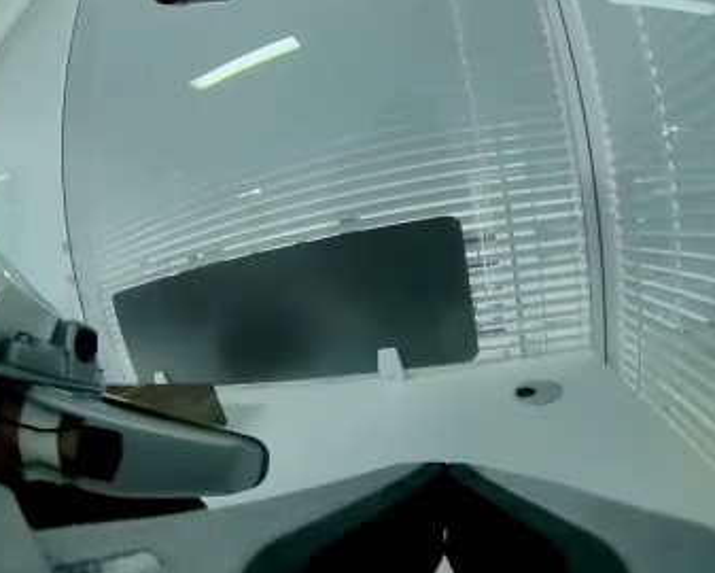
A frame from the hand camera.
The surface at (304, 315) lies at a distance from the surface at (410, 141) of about 33 centimeters.
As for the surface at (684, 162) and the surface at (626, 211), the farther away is the surface at (626, 211).
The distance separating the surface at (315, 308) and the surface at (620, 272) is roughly 49 centimeters.
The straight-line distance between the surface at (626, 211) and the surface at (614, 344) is 21 centimeters.
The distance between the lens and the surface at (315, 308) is 53 centimeters.
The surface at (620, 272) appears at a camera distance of 38 centimeters.
